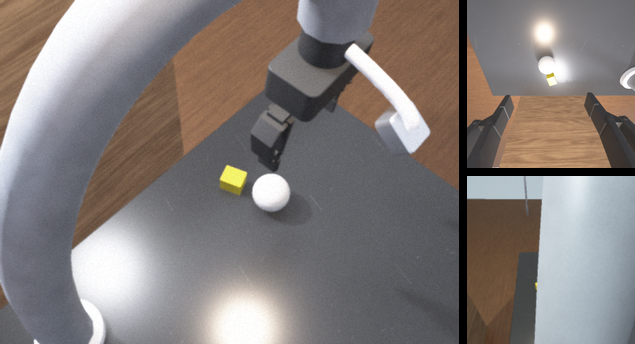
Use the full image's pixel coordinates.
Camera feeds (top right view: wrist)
What's the z-distance of the block near x=551, y=79 from the camera? Use centimetres.
=> Approx. 31.9 centimeters
Measure the block near x=551, y=79 to the ball near x=547, y=65, straight line. Use centimetres.
=> Approx. 7.2 centimeters
What's the camera depth reading for the ball near x=547, y=65? Use centimetres.
=> Approx. 25.8 centimeters
Estimate the distance from the camera to the spot at pixel x=615, y=36. Use centimetres.
=> Approx. 28.1 centimeters
What's the z-distance of the spot at pixel x=525, y=76 from the camera? Use centimetres.
=> Approx. 33.6 centimeters
